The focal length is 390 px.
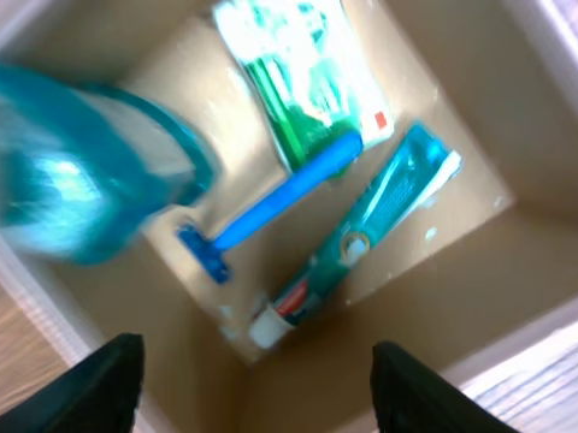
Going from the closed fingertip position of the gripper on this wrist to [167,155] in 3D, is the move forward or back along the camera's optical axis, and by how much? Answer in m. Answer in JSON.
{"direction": "forward", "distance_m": 0.055}

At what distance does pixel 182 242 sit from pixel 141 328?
0.07 m

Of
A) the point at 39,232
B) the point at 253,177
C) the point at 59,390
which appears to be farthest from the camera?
the point at 253,177

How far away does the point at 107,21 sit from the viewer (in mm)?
141

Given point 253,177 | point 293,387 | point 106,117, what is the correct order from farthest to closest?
point 253,177 > point 293,387 > point 106,117

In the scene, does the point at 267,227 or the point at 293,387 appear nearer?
the point at 293,387

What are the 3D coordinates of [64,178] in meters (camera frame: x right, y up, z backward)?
(-0.054, 0.009, -0.090)

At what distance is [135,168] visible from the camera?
113mm

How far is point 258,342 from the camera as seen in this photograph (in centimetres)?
24.0

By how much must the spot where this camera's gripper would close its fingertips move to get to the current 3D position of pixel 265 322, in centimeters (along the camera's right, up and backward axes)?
(-0.5, -3.1, -14.2)

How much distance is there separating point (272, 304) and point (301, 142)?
0.10m

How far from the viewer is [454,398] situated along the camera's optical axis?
6.7cm

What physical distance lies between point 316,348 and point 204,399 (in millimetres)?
66

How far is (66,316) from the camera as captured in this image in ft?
0.45

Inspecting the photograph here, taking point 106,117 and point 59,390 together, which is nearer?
point 59,390

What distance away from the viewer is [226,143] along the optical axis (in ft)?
0.71

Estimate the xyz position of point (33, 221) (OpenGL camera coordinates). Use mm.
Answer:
(-63, -1, -90)

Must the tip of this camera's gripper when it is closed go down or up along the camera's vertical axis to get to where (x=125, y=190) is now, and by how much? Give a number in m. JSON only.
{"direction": "up", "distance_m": 0.041}

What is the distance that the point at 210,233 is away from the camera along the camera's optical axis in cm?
22.7

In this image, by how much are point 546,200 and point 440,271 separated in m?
0.06

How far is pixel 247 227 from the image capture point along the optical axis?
19.5cm

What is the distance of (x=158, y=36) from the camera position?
0.18 meters

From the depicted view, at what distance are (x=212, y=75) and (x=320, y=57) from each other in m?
0.06

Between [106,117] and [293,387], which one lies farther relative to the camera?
[293,387]

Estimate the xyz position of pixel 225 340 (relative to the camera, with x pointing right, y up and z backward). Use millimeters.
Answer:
(-39, -76, -236)

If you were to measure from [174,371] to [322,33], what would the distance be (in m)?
0.17

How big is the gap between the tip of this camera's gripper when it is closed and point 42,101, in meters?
0.09
